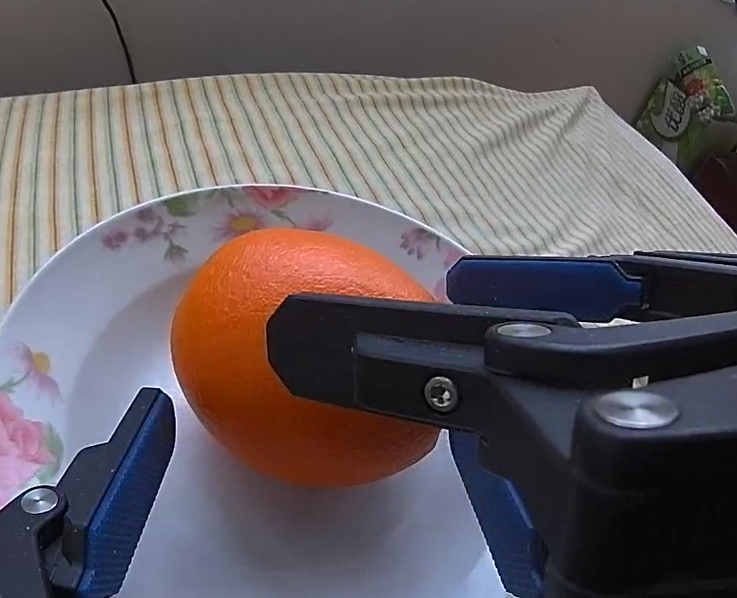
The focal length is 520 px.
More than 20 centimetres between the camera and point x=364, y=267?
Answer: No
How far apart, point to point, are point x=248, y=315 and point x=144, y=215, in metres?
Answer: Best guess: 0.078 metres.
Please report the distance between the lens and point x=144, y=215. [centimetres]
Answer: 16.4 centimetres from the camera.
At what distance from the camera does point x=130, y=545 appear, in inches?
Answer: Point x=130, y=545 sits about 3.2 inches away.
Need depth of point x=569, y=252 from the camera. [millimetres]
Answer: I'd estimate 264 millimetres.
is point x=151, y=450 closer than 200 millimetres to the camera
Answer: Yes
